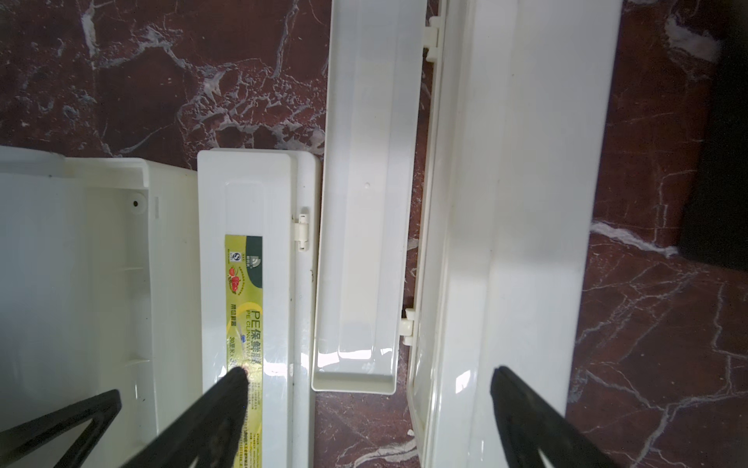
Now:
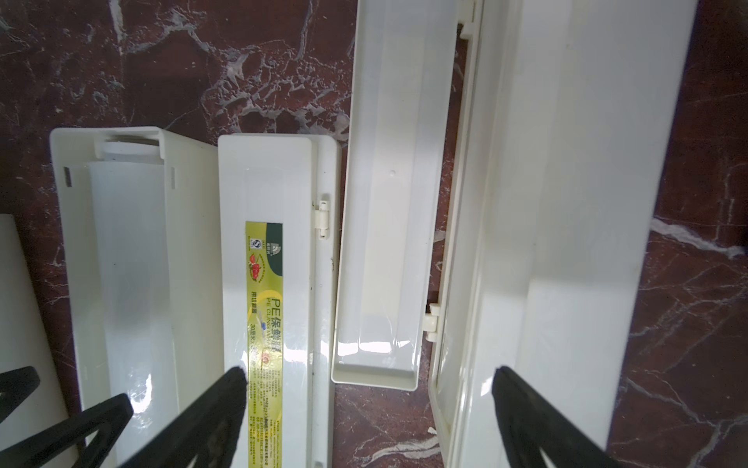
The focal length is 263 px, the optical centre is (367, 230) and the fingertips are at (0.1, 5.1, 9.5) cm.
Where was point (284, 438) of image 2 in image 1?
[264, 451]
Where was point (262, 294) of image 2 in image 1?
[242, 307]
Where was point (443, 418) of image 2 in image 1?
[419, 418]
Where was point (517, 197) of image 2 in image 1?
[474, 208]
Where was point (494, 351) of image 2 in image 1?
[459, 350]
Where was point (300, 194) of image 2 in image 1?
[279, 207]
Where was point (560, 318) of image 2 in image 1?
[516, 318]
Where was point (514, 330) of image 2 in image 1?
[477, 328]
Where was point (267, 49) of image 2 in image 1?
[244, 67]
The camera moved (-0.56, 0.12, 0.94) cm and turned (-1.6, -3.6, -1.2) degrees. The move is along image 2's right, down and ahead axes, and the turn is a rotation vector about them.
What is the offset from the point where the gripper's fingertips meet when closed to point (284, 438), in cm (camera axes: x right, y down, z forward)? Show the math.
In image 1: (264, 451)
Lens distortion: small
Without the rotation = (264, 451) rotated by (1.6, 3.6, 1.2) degrees = (280, 432)
Parallax in y = 432 - 438 = -6 px, too small to triangulate
Depth ≈ 22.3 cm
Right of the camera ≈ -7.0 cm
Down from the camera ≈ 16.5 cm
From the fingertips = (right, down, depth) - fingertips = (-7.0, 16.5, 22.3) - (0.1, 5.1, 9.5) = (-7.1, 11.4, 12.8) cm
Would the fingertips close on that exact spot? no
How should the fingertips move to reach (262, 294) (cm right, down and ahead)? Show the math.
In image 1: (242, 307)
Lens distortion: small
Without the rotation = (242, 307) rotated by (1.6, 3.6, 1.2) degrees = (261, 295)
Parallax in x = 261 - 262 = -1 px, too small to triangulate
Depth ≈ 21.1 cm
Right of the camera ≈ -8.4 cm
Down from the camera ≈ 4.8 cm
From the fingertips = (right, down, depth) - fingertips = (-8.4, 4.8, 21.1) - (0.1, 5.1, 9.5) = (-8.5, -0.3, 11.6) cm
Would the fingertips close on that exact spot? no
